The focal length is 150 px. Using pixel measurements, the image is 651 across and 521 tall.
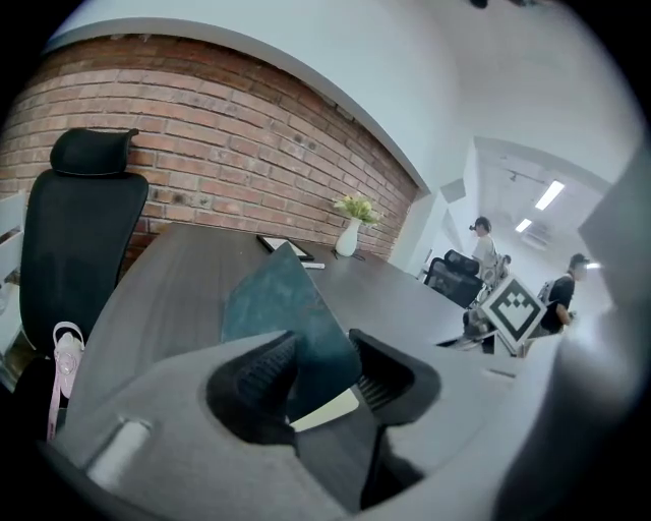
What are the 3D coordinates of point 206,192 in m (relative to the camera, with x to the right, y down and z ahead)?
(-0.432, -0.236, 0.457)

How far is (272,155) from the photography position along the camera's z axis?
1.729 ft

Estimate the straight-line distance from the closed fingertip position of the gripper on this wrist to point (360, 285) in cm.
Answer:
41.5

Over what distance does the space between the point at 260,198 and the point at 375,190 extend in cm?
71.2

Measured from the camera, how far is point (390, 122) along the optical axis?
0.577 metres

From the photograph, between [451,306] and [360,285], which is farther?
[451,306]

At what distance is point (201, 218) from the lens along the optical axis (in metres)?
0.483

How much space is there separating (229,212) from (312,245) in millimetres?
408

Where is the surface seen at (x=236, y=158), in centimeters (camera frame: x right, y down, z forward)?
(-32.6, -36.5, 46.2)

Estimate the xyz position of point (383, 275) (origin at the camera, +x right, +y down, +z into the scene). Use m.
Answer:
(0.286, 0.088, 0.710)

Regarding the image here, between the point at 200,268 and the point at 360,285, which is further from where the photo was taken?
the point at 360,285

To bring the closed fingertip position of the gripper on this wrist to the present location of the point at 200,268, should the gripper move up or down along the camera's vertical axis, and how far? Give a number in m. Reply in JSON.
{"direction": "up", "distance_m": 0.029}

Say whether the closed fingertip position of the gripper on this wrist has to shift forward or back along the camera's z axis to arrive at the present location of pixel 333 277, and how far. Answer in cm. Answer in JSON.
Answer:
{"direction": "forward", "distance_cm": 38.2}

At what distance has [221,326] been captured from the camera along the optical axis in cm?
18.4

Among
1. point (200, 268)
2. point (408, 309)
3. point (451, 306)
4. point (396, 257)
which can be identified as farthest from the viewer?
point (396, 257)

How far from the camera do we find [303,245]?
710 mm

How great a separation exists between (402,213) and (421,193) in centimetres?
26.7

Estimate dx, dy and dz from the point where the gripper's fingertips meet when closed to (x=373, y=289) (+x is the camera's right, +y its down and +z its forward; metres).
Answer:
(0.161, 0.059, 0.400)

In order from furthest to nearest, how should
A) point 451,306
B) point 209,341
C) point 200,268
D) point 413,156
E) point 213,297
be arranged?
1. point 413,156
2. point 451,306
3. point 200,268
4. point 213,297
5. point 209,341

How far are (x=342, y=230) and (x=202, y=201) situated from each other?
0.718 meters

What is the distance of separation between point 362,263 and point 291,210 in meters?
0.441

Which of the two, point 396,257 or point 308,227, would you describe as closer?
point 308,227

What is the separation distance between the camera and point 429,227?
1.209 metres

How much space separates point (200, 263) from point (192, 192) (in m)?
0.335

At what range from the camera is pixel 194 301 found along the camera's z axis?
0.661 feet

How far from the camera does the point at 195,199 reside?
0.443 metres

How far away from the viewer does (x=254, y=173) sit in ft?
1.721
